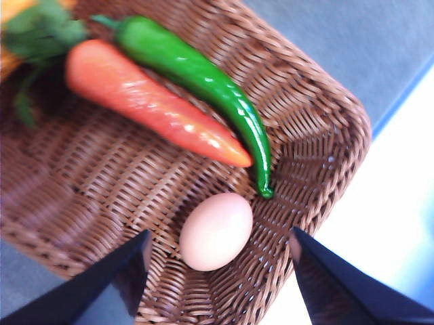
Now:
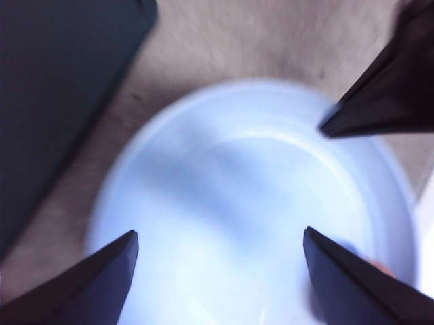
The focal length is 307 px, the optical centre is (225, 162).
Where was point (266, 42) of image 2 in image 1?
out of view
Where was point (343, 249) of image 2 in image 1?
on the gripper
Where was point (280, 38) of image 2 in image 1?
out of view
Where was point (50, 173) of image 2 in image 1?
out of view
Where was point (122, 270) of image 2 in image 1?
on the gripper
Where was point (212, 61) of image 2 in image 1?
out of view
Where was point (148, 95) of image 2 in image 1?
out of view
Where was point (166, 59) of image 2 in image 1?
out of view
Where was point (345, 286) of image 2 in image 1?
on the gripper
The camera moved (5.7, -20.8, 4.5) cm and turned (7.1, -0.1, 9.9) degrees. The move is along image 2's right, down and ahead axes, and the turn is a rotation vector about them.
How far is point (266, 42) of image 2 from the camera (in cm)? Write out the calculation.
Match in image 1: out of view, so can't triangulate
Depth by eye ≈ 27.9 cm
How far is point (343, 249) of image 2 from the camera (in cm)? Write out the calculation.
Match in image 1: it moves with the camera, so can't triangulate
Depth by eye ≈ 10.5 cm
